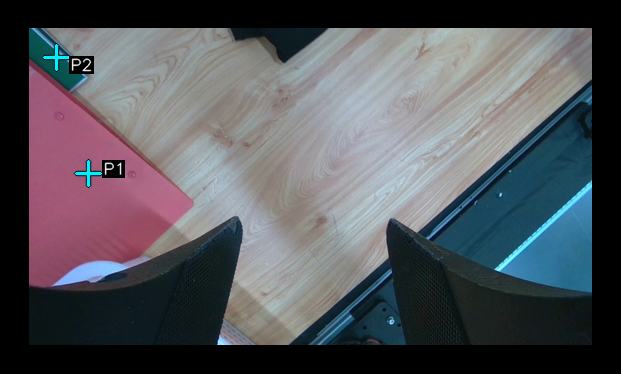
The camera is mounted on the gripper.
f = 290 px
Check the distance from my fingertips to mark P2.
Roughly 34.0 cm
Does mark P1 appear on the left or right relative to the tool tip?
Left
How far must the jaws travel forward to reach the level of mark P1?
Roughly 13.4 cm
